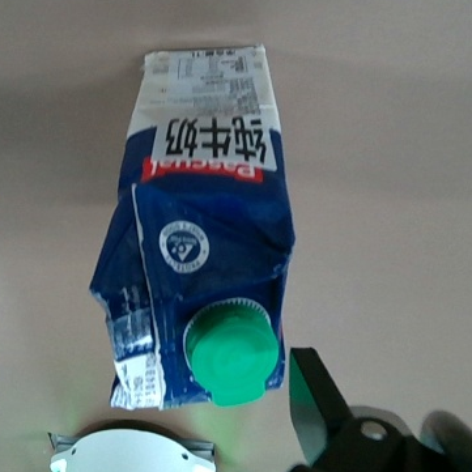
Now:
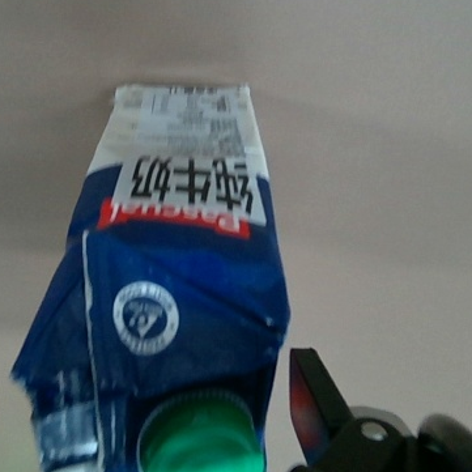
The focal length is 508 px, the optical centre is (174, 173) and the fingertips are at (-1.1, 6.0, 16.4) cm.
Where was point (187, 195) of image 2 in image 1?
[211, 150]
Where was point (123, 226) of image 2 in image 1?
[162, 179]
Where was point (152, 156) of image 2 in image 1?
[181, 118]
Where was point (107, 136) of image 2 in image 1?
[141, 102]
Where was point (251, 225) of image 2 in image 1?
[264, 171]
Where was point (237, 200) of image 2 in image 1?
[252, 152]
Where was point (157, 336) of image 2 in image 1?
[194, 260]
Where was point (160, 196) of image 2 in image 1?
[189, 152]
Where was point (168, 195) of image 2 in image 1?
[195, 151]
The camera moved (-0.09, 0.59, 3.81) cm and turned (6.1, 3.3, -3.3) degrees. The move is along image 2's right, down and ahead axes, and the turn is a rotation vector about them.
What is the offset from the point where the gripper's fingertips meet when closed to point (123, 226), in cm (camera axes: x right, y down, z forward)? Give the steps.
Match in image 1: (162, 179)
Lens distortion: small
With the camera's turn undone = (162, 179) rotated by (-6.1, -3.3, 3.3) degrees = (131, 232)
Disparity in x = 131 - 123 = 8 px, too small to triangulate
Estimated depth ≈ 14.6 cm
Right of the camera = (x - centre x) · depth / focal length = (123 - 174) · 14.6 / 508 = -1.5 cm
Down from the camera = (y - centre y) · depth / focal length = (226 - 173) · 14.6 / 508 = 1.5 cm
From the fingertips = (right, down, depth) - fingertips = (-1.5, 1.5, 14.6) - (-1.1, 6.0, 16.4) = (-0.4, -4.5, -1.8) cm
Would closing now pinch that exact spot? no
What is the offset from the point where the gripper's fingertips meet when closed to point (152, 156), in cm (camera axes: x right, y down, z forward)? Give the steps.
Match in image 1: (181, 118)
Lens distortion: small
With the camera's turn undone = (181, 118) rotated by (-6.1, -3.3, 3.3) degrees = (153, 172)
Disparity in y = 172 - 156 = 16 px
Pixels from centre = 172 - 173 = -1 px
Depth = (focal length · move down - pixels from centre · move ahead) / disparity = (508 · 0.59 - (-1) · 3.81) / 16 = (299.72 - (-3.81)) / 16 = 303.53 / 16 = 19.0 cm
Right of the camera = (x - centre x) · depth / focal length = (152 - 174) · 19.0 / 508 = -0.8 cm
Down from the camera = (y - centre y) · depth / focal length = (156 - 173) · 19.0 / 508 = -0.6 cm
From the fingertips = (right, down, depth) - fingertips = (-0.8, -0.6, 19.0) - (-1.1, 6.0, 16.4) = (0.3, -6.6, 2.6) cm
Would closing now pinch that exact spot? no
